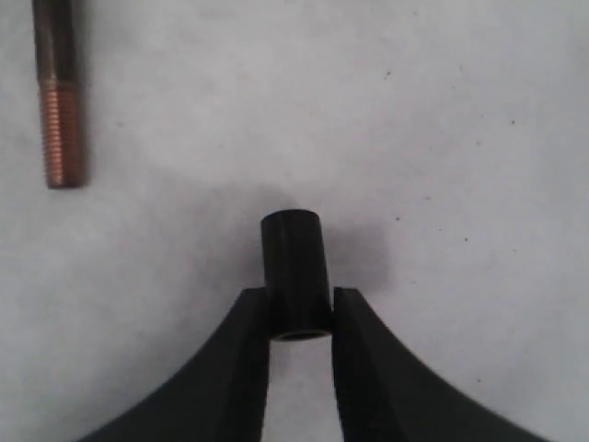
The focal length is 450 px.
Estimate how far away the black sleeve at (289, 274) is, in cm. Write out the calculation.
Physical size ≈ 1.6 cm
Opposite edges: (264, 277), (326, 272)
Size in pixels = √((326 − 264)² + (277 − 272)²) = 62 px
Depth = focal length × physical size ÷ size in pixels = 450 × 1.6 ÷ 62 = 11.6 cm
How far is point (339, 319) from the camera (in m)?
0.104
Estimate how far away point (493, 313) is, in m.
0.168
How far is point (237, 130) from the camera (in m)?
0.144
